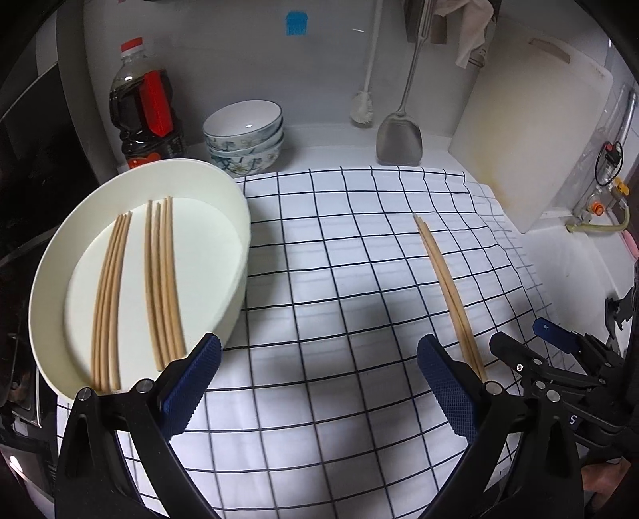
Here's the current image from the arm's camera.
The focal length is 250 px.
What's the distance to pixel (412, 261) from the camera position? Pixel (412, 261) sits about 28 centimetres away.
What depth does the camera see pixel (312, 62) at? Maybe 29 centimetres.
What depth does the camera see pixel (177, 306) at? Roughly 20 centimetres.
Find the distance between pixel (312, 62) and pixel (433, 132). About 31 centimetres apart.
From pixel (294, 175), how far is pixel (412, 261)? Estimated: 20 centimetres.
